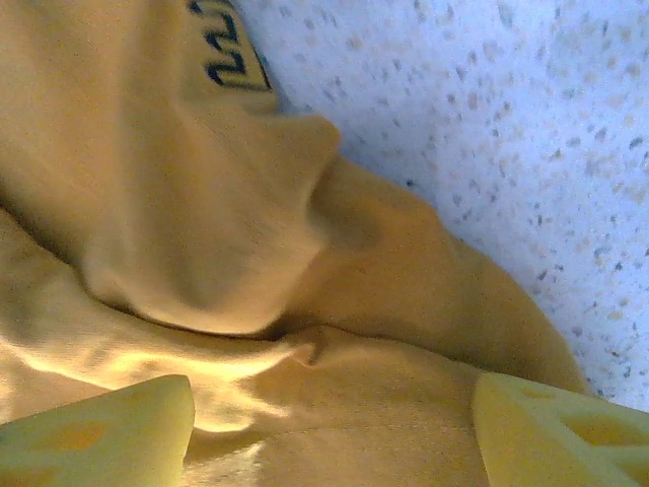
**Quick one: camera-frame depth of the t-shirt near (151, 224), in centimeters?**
10.2

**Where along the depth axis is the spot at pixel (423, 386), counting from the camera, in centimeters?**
10.1

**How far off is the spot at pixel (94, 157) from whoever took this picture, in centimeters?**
11.9

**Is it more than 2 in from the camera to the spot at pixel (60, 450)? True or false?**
True

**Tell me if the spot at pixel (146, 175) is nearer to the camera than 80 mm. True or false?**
False

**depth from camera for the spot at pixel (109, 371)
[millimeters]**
105

